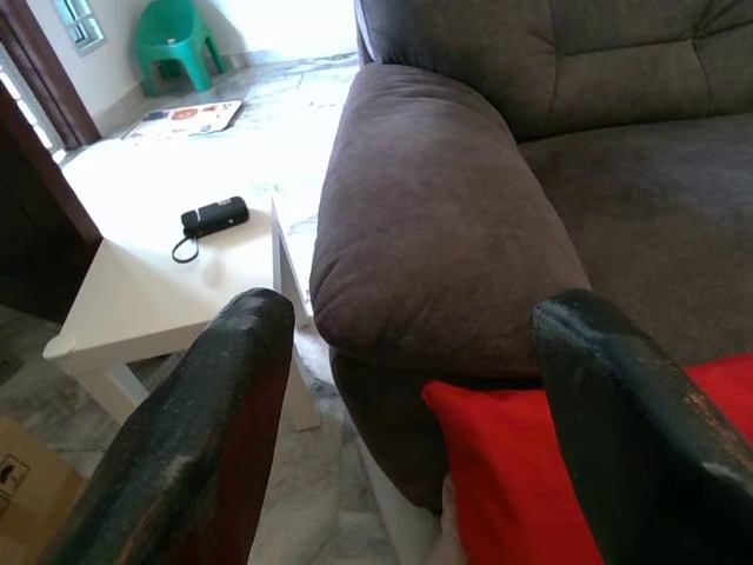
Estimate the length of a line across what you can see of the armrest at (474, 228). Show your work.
Real span ≈ 26.2 cm
Opposite edges: (322, 203), (571, 244)
Span in the image = sqrt((571 - 322)^2 + (244 - 203)^2) = 252 px
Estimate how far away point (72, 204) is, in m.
0.846
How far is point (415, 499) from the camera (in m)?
0.678
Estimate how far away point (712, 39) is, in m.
0.777
